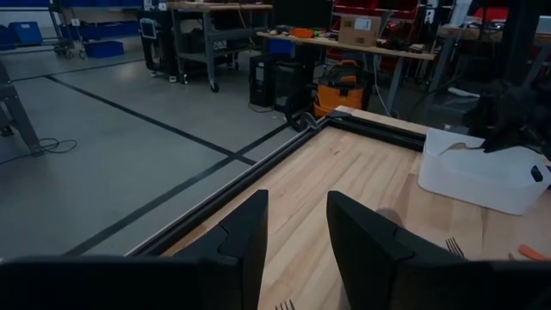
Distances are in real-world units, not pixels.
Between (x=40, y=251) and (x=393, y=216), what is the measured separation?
1.788 m

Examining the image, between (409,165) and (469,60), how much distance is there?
3.393 m

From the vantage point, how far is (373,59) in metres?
3.040

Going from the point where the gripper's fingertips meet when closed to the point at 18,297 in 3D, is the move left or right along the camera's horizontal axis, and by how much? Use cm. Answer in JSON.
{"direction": "left", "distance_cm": 4.2}

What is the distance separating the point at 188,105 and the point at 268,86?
0.969 metres

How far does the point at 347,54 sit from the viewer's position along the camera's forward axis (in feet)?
10.417

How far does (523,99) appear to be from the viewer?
42.8 centimetres

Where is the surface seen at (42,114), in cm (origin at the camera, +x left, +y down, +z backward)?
(245.4, -45.0, -288.4)

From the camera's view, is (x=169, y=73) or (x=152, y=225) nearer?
(x=152, y=225)

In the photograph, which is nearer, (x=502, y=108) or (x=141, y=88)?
(x=502, y=108)

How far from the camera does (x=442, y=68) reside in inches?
91.35

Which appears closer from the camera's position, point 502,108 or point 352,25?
point 502,108

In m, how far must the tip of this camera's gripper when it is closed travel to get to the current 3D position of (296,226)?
0.362

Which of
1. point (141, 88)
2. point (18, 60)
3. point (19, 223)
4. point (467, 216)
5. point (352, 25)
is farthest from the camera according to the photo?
point (18, 60)

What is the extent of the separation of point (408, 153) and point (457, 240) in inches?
11.22

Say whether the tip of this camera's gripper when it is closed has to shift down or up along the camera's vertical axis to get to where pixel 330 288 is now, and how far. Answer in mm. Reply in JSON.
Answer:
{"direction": "down", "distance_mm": 151}

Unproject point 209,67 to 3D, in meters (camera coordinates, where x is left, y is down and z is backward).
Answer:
(0.889, -1.189, -3.662)

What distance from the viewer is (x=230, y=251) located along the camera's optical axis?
61 mm

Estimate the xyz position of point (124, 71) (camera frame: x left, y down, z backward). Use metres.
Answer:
(2.454, -1.396, -4.444)

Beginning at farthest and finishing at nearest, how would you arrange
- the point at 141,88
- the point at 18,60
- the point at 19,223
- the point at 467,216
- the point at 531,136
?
the point at 18,60 → the point at 141,88 → the point at 19,223 → the point at 467,216 → the point at 531,136

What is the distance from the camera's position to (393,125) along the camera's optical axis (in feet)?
2.690

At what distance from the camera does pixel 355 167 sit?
621 millimetres

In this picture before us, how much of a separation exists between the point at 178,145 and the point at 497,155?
7.705 ft

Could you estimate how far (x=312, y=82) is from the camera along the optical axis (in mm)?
3288

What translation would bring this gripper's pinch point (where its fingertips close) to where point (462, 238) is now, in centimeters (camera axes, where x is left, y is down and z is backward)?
(-29.0, 11.2, -33.7)

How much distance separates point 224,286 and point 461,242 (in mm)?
509

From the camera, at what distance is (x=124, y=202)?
178.8 centimetres
